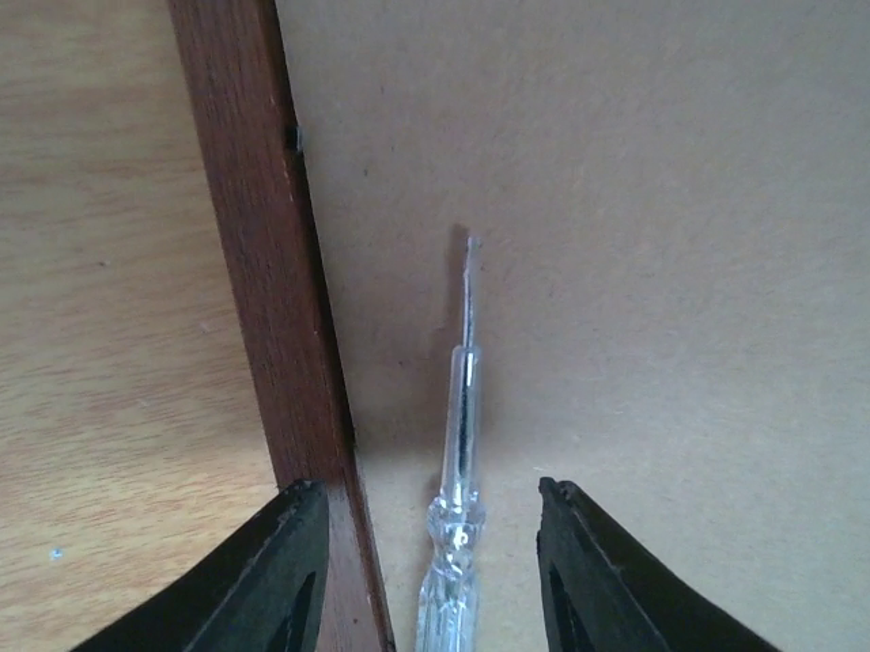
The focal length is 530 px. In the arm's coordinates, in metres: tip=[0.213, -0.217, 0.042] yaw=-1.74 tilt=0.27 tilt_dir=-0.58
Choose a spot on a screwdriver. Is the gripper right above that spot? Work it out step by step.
Screwdriver: pixel (457, 515)
Going straight down, the gripper lands at: (421, 443)
Error right in the picture ≈ 0.008 m
Error up in the picture ≈ -0.017 m
Picture right, in the arm's axes = (cos(yaw), sin(yaw)) = (cos(-1.74), sin(-1.74)) = (-0.168, -0.986)
Picture up, in the arm's axes = (-sin(yaw), cos(yaw)) = (0.986, -0.168)
Move = error right · picture right + error up · picture up = 0.008 · (-0.168, -0.986) + (-0.017) · (0.986, -0.168) = (-0.018, -0.005) m
Target = tip + move = (0.213, -0.217) + (-0.018, -0.005) = (0.195, -0.222) m
Distance to move = √((-0.018)² + (-0.005)²) = 0.019 m
Lined up (within 0.02 m)? 0.019 < 0.02, so yes
